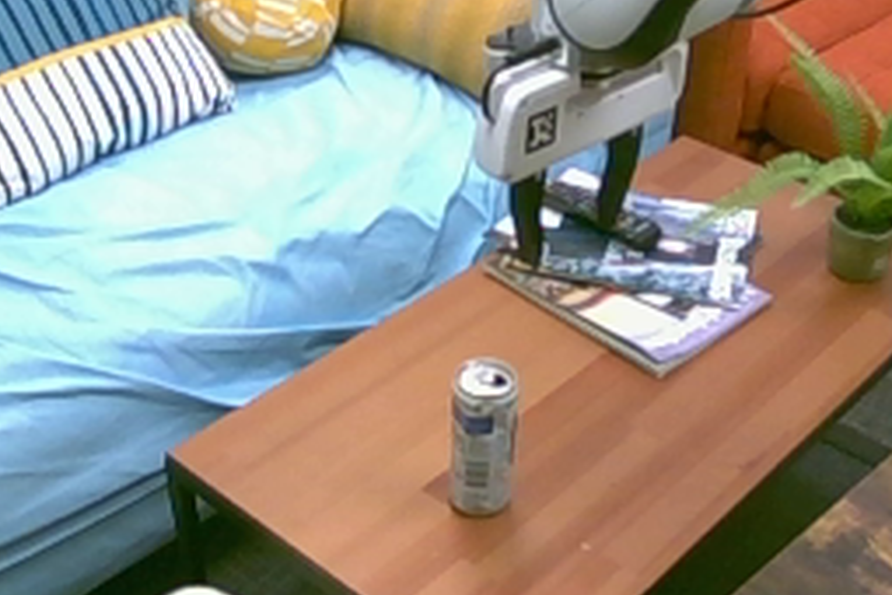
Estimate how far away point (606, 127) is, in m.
1.057
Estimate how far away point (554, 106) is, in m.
1.007
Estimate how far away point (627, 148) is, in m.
1.101
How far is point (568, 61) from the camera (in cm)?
98.7
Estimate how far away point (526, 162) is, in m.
1.010
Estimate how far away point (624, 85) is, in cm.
105.2
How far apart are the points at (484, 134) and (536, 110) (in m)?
0.041
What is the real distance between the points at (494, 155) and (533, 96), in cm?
5.0
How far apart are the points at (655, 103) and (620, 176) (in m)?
0.066
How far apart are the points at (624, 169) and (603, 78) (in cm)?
12.2
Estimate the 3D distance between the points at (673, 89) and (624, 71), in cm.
23.8
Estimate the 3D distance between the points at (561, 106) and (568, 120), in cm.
1.4
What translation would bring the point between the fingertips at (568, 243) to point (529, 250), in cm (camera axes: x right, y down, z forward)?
-3.4, 0.7, -3.8
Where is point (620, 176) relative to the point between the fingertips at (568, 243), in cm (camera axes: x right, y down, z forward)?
4.1, -5.3, -1.3
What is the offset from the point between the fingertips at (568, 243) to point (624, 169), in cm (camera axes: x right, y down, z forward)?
4.3, -5.8, -1.5
